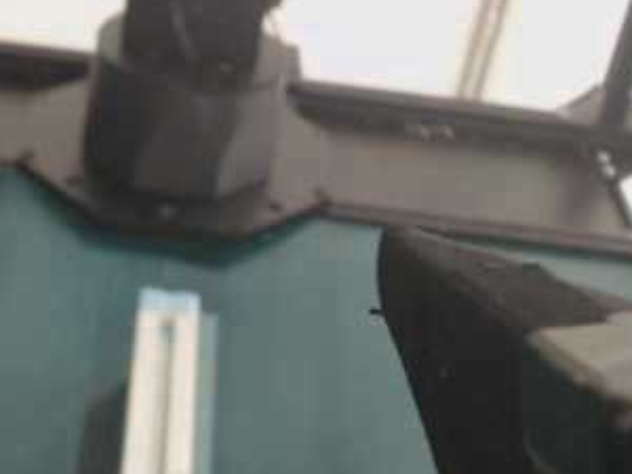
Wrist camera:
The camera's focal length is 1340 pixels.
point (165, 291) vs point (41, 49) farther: point (41, 49)
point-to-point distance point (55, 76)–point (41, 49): 0.020 m
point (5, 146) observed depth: 0.782 m
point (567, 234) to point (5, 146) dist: 0.341 m
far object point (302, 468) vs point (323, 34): point (323, 34)
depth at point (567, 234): 0.823 m
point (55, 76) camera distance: 0.860 m
